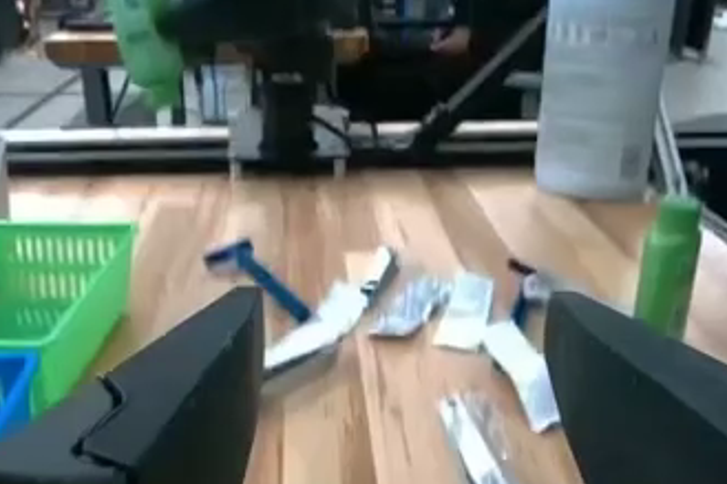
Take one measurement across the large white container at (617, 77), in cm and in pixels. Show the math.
Physical size ~ 10.3 cm
Edge pixels: (545, 69), (661, 83)
Size in the image = sqrt((661 - 545)**2 + (83 - 69)**2) = 117 px
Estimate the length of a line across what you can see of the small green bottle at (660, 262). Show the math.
Physical size ~ 3.0 cm
Edge pixels: (641, 259), (695, 269)
Size in the image = sqrt((695 - 641)**2 + (269 - 259)**2) = 55 px
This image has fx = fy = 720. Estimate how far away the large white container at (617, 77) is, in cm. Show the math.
Distance from the camera = focal length * physical size / size in the image = 720 * 10.3 / 117 = 63.4 cm
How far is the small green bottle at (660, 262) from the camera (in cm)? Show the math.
Distance from the camera = focal length * physical size / size in the image = 720 * 3.0 / 55 = 39.3 cm
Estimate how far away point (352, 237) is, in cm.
59.5
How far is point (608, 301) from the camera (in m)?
0.49
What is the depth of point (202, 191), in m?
0.70
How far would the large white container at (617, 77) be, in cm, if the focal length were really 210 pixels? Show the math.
Distance from the camera = focal length * physical size / size in the image = 210 * 10.3 / 117 = 18.5 cm
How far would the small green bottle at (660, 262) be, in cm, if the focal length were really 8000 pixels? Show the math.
Distance from the camera = focal length * physical size / size in the image = 8000 * 3.0 / 55 = 436.4 cm
